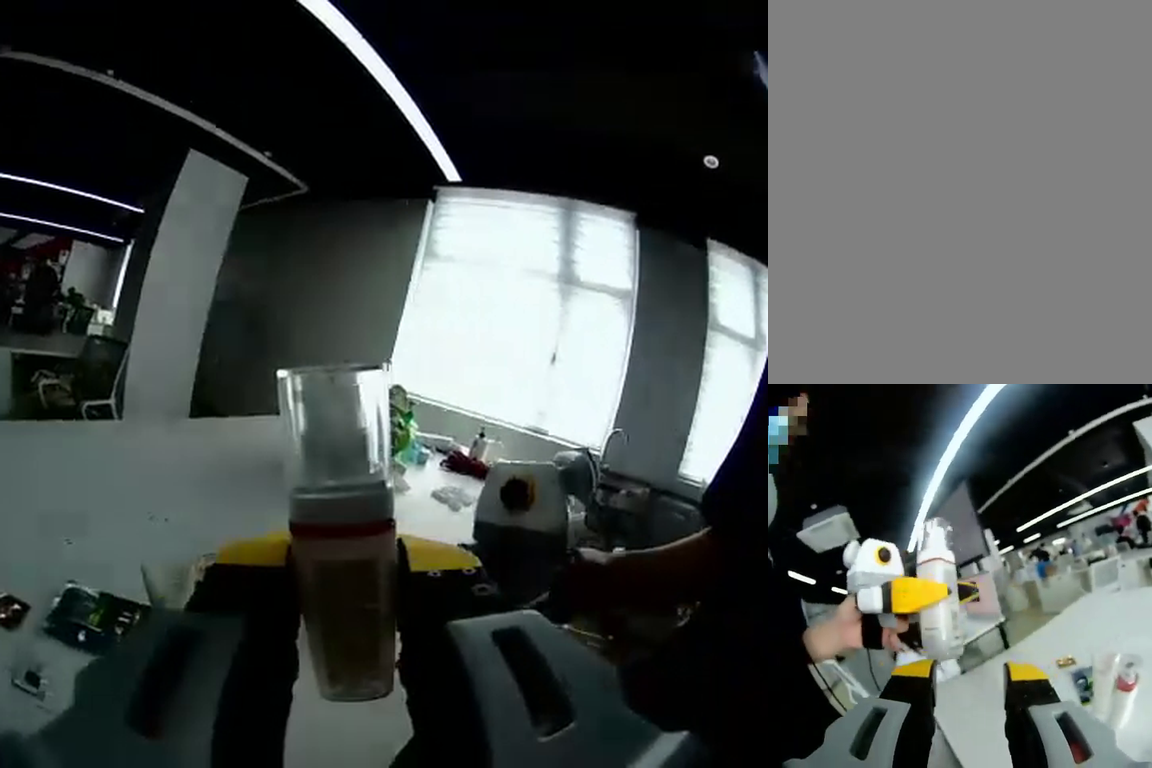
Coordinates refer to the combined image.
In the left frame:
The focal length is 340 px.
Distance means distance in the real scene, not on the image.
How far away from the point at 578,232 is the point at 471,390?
1510mm

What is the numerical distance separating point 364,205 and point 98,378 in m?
2.63

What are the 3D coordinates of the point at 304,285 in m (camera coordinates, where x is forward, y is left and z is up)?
(3.046, 0.739, 0.937)

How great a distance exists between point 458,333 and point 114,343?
2.43 m

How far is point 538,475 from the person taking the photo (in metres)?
0.20

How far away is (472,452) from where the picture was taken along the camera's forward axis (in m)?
1.54

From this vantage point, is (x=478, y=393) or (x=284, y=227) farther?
(x=284, y=227)

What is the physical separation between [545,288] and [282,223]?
2.71 meters

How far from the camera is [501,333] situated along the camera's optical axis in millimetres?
2368

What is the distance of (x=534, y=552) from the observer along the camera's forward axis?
0.626 feet

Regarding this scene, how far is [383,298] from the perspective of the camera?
2.73 metres

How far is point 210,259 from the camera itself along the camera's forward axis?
261.6 centimetres

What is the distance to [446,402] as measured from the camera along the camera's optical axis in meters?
2.53

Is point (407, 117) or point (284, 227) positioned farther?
point (284, 227)

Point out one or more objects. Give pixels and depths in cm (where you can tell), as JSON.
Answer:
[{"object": "white table", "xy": [72, 496], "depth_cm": 44.0}, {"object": "clear-capped bottle", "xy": [344, 544]}]

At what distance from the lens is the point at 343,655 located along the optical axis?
3.39 inches

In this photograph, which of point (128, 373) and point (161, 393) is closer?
point (128, 373)

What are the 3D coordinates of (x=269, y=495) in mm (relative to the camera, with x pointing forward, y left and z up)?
(794, 288, -286)
